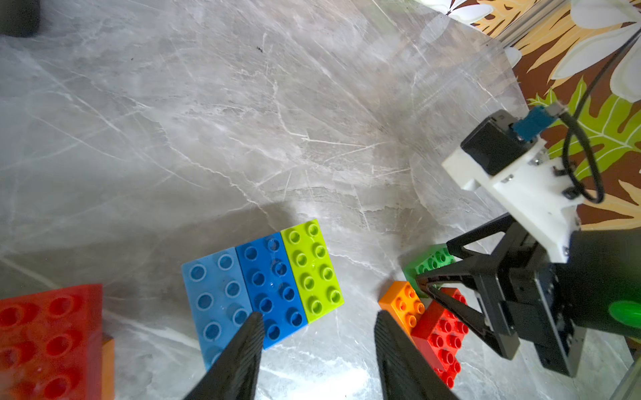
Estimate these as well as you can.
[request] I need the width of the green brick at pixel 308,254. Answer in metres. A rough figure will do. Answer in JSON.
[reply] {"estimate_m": 0.03}
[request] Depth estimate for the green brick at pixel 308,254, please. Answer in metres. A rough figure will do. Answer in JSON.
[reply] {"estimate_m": 0.17}
